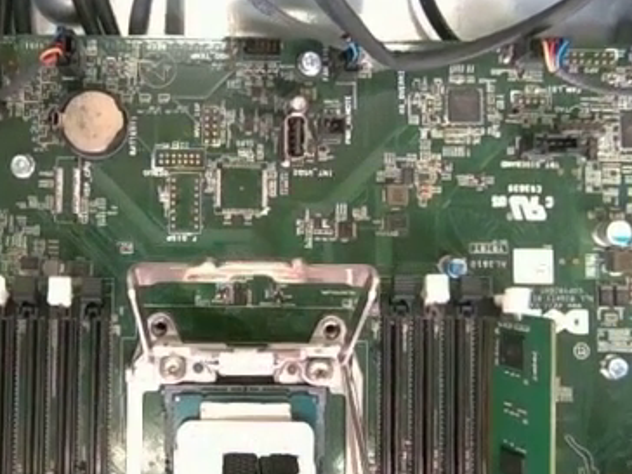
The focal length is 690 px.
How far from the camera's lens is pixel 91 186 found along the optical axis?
0.22 m

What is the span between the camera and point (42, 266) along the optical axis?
215 mm

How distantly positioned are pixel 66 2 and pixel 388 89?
117 millimetres

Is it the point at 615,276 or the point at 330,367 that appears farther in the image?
the point at 615,276

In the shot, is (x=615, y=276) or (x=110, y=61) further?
(x=615, y=276)

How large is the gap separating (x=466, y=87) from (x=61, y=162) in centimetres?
13.7

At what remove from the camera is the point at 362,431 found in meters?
0.23

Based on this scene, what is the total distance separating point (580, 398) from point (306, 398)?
3.57 inches

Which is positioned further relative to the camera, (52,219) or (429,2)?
(429,2)

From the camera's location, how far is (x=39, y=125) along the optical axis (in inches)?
8.53

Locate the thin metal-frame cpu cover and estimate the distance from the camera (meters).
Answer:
[254,318], 0.224 meters

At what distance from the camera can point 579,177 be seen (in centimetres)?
24.1

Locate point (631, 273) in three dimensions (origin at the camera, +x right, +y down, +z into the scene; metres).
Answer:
(0.102, 0.012, 0.241)

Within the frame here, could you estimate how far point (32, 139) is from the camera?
216 millimetres

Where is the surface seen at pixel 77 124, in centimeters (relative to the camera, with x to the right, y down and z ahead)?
(-7.6, -3.6, 21.3)

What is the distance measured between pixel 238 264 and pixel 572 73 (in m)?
0.12

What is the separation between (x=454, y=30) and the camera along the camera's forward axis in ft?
0.82

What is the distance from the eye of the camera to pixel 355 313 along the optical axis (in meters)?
0.23

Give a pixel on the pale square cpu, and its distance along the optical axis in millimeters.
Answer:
(243,421), 215 millimeters
